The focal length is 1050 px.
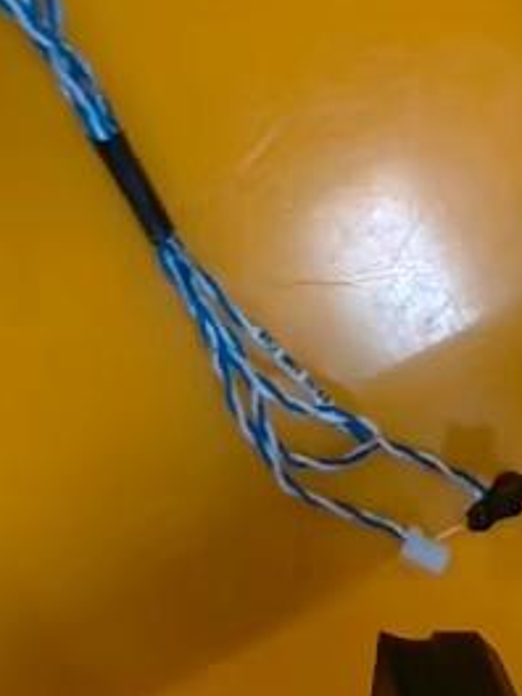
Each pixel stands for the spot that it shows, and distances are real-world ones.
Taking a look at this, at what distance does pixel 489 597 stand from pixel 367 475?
1.12 inches

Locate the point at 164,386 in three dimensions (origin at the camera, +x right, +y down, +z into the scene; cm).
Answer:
(-1.7, 0.6, 18.4)

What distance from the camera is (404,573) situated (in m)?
0.204

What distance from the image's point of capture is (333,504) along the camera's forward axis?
0.198 m

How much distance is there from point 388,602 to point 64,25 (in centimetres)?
11.9

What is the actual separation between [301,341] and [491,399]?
0.123ft

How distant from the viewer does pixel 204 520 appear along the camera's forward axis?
0.197 metres

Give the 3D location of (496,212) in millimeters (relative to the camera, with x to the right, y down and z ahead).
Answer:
(40, -24, 183)

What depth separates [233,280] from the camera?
0.178m

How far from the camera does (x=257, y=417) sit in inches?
7.44

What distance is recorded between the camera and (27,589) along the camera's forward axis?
0.195 metres

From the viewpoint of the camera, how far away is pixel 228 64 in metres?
0.162

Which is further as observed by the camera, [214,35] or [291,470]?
[291,470]

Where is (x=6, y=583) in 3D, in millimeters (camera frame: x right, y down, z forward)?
(-46, 42, 193)

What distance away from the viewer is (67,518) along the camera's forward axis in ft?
0.624

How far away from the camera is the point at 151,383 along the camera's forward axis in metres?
0.183

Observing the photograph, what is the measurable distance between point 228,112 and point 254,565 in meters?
0.086

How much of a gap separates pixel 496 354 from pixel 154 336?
62 mm

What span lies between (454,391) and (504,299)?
0.019 meters
